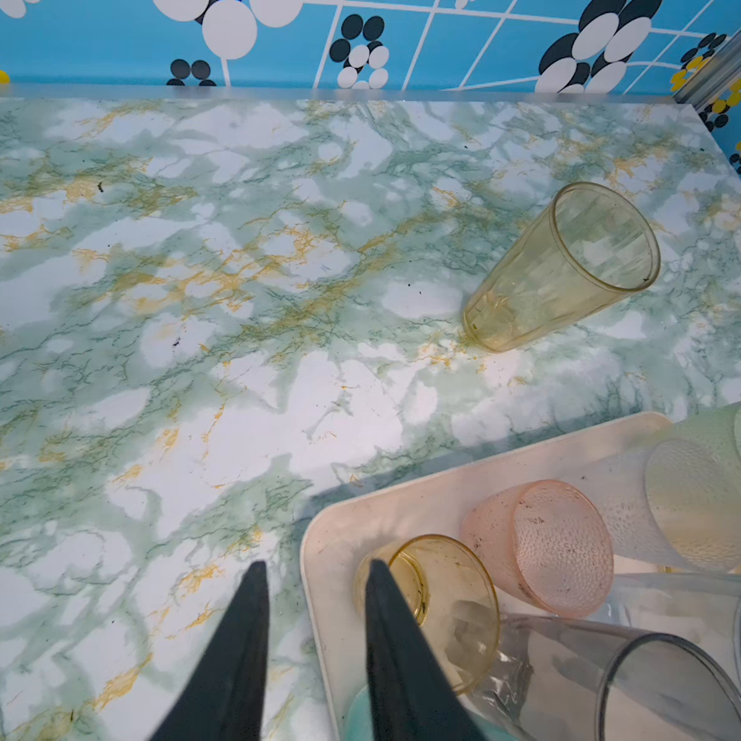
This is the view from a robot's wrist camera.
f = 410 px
Assuming the yellow tumbler @ x=562, y=270 stays put, should the short amber tumbler @ x=448, y=597 be carried down or up in the picture to reach it?
Answer:
Up.
Going by the image alone, is the yellow tumbler @ x=562, y=270 on the right or the left of the short amber tumbler @ x=448, y=597?
Answer:
Right.
